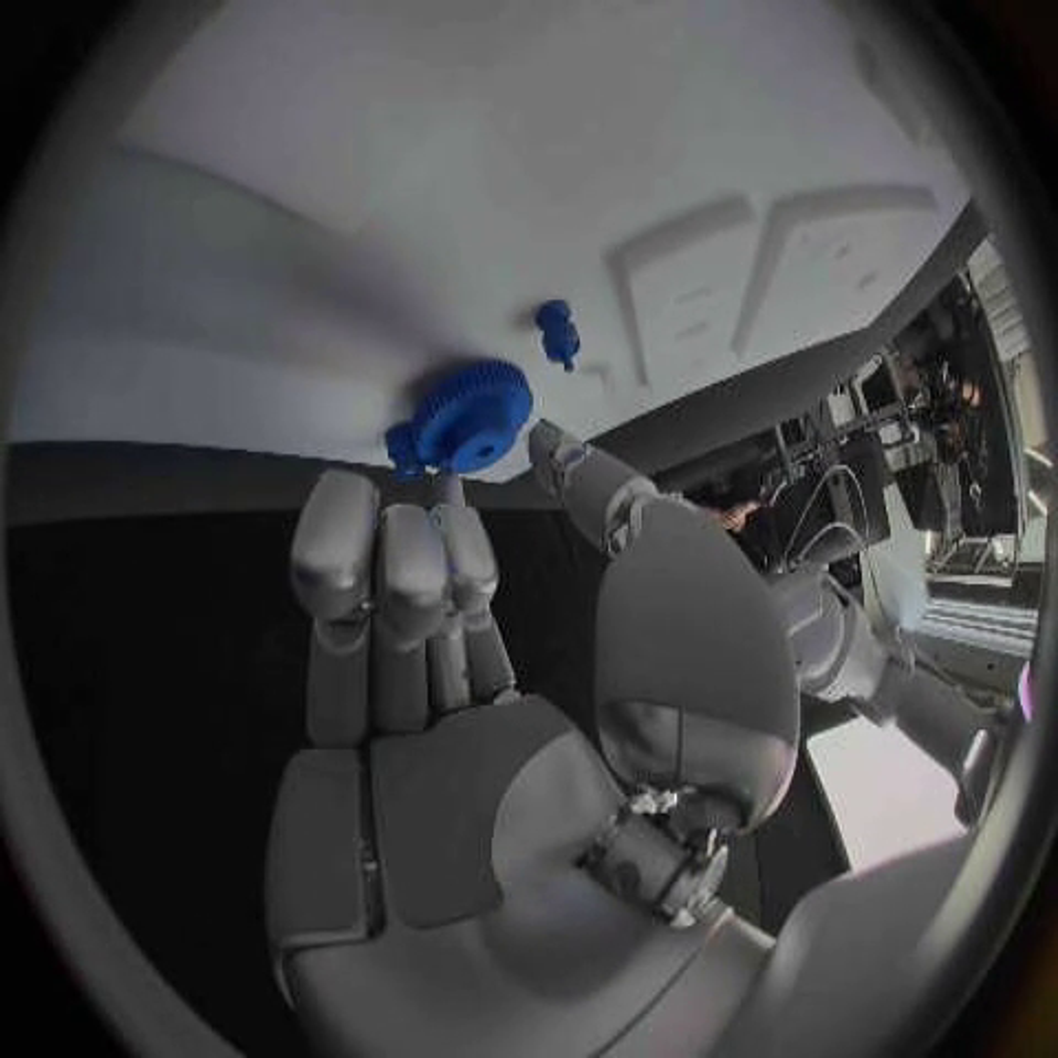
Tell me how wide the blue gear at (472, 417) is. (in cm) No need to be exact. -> About 4 cm.
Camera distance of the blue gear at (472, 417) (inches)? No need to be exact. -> About 5 in.
